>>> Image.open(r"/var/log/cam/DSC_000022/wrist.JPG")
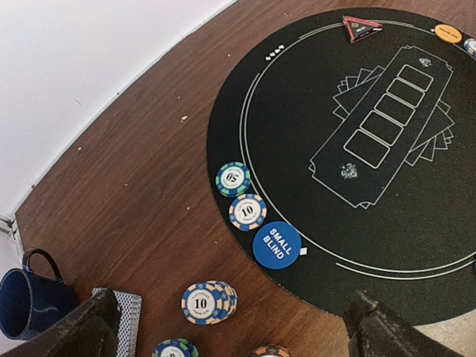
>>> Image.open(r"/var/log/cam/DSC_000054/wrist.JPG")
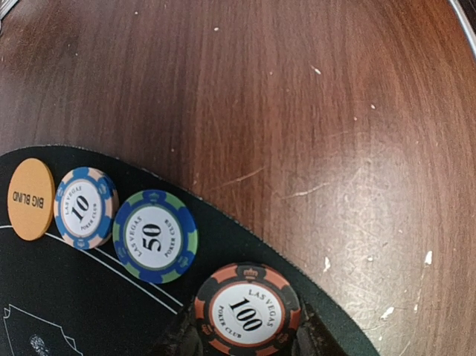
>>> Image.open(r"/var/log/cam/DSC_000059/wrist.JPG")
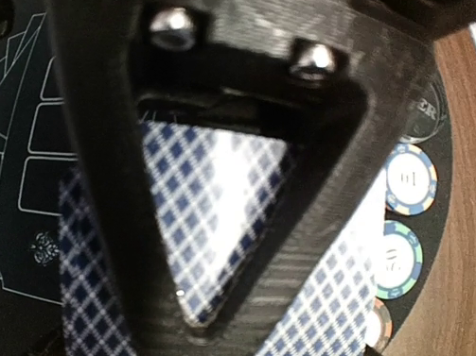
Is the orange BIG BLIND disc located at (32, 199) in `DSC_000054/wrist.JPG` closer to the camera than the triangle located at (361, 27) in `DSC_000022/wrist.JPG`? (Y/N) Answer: Y
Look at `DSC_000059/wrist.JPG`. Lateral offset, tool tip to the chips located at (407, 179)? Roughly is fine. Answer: Right 11 cm
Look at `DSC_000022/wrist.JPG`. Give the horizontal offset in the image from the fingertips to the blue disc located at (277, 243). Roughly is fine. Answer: Right 4 cm
